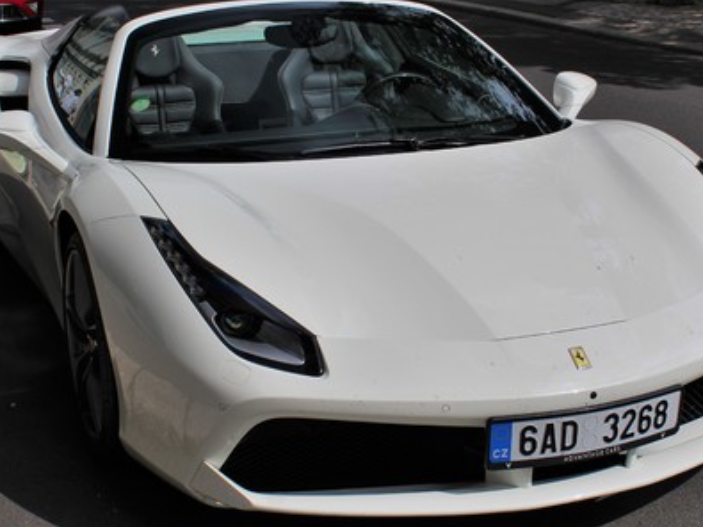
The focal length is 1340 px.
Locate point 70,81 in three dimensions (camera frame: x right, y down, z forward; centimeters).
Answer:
(-111, -72, 531)

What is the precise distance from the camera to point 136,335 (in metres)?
3.70

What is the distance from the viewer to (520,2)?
791 inches

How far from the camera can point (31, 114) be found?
207 inches

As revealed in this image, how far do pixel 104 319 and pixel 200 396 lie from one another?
59 centimetres

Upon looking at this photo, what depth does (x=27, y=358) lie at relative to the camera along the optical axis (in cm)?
526

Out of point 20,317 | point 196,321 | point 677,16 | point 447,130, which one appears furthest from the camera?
point 677,16

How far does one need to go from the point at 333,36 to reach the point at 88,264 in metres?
1.45

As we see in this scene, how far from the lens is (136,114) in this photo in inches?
184

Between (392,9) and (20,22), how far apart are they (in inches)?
486

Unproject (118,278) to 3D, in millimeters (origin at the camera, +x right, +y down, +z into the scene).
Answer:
(-665, 43, 3847)

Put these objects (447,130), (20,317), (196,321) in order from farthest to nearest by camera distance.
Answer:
1. (20,317)
2. (447,130)
3. (196,321)

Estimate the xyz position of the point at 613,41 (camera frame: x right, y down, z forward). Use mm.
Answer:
(3119, -2642, 15901)

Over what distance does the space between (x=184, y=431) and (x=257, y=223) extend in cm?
71

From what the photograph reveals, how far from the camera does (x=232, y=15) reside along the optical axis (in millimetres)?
5026

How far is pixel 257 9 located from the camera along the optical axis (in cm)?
508

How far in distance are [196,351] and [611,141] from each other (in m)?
1.95

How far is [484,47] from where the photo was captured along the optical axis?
5261 millimetres

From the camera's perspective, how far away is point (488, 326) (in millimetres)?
3546

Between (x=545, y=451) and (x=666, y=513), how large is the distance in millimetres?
639

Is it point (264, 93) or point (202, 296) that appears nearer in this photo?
point (202, 296)

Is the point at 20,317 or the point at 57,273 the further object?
the point at 20,317

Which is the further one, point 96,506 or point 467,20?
point 467,20
